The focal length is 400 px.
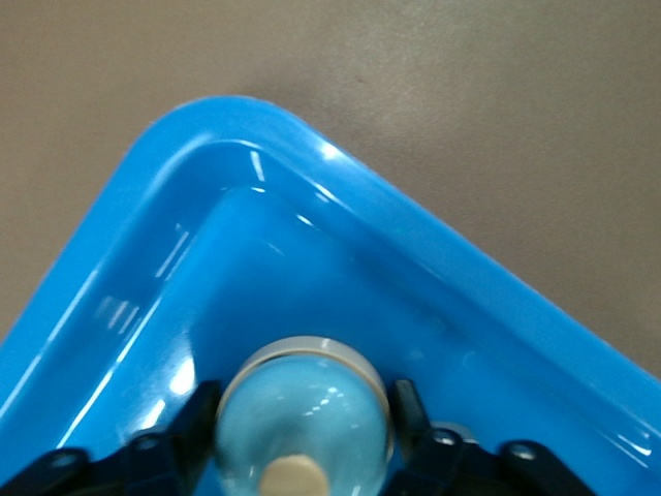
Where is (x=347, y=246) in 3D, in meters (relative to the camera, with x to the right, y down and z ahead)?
(0.005, -0.001, 0.147)

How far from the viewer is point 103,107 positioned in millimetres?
146

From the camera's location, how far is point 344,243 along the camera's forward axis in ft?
0.483

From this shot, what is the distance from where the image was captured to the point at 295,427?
4.57 inches

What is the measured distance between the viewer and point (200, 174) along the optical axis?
0.124 m

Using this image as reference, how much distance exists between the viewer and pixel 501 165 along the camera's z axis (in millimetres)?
145

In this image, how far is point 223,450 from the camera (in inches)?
4.78

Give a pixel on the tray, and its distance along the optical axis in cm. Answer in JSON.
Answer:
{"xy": [309, 206], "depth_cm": 13.8}

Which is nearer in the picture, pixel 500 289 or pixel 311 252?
pixel 500 289

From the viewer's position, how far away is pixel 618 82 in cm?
14.2

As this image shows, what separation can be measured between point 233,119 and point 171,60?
2.13 inches

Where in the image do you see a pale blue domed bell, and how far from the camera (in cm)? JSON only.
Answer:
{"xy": [305, 407], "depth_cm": 11.8}

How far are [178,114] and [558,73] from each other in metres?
0.130

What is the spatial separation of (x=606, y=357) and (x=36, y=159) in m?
0.205

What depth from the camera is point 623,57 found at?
0.463ft

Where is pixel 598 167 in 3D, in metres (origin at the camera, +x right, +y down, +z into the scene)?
(0.097, -0.030, 0.145)

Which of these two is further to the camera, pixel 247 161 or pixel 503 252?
pixel 503 252

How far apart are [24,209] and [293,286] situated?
10.6 cm
